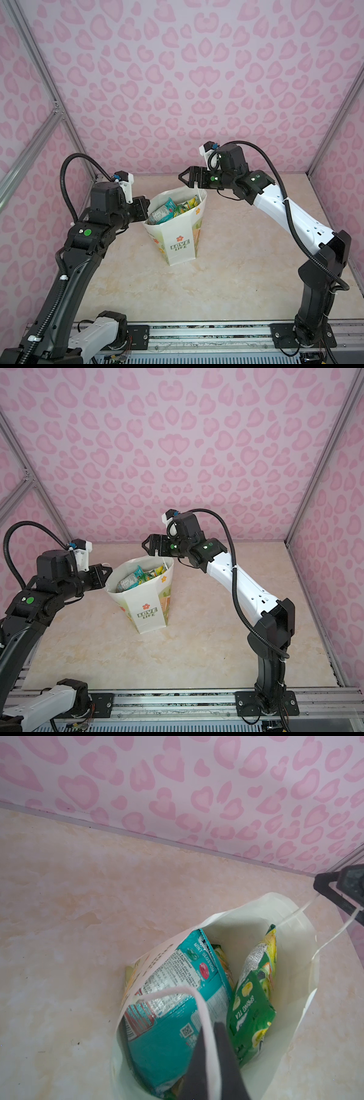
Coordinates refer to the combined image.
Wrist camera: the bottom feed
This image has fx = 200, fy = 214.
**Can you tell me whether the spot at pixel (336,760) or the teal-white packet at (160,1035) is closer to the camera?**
The teal-white packet at (160,1035).

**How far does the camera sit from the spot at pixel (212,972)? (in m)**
About 0.240m.

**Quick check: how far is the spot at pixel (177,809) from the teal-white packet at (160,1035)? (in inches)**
About 18.8in.

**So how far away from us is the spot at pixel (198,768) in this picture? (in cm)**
About 44.3cm.

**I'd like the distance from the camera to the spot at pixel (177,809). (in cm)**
About 51.9cm.

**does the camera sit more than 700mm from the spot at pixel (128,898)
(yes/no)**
No.

